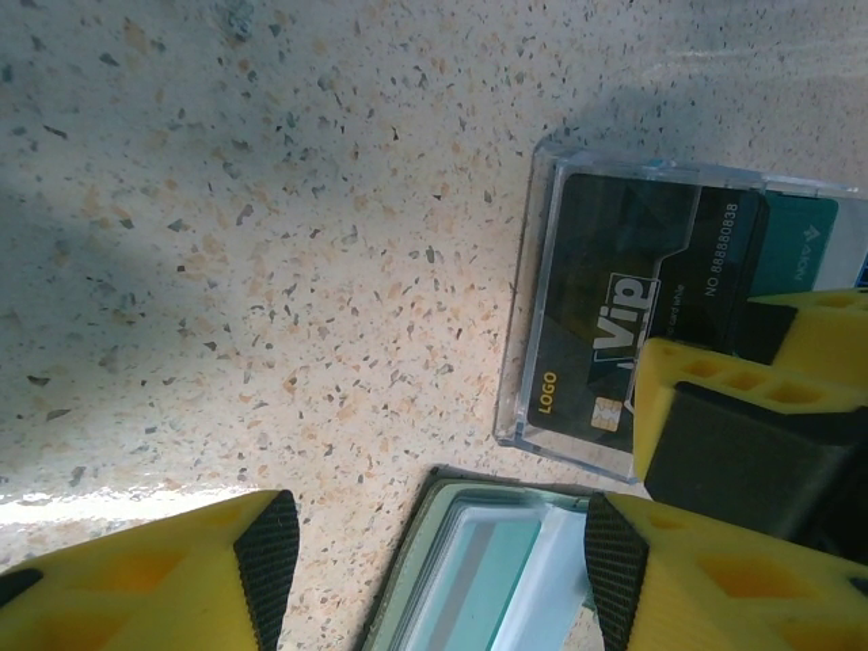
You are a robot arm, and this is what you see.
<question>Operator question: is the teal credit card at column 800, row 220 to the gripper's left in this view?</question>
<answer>no</answer>
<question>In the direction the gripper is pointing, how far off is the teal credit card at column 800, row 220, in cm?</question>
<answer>9.7</answer>
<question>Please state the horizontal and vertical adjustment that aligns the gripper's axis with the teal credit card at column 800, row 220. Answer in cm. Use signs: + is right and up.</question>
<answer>11.3, 2.7</answer>
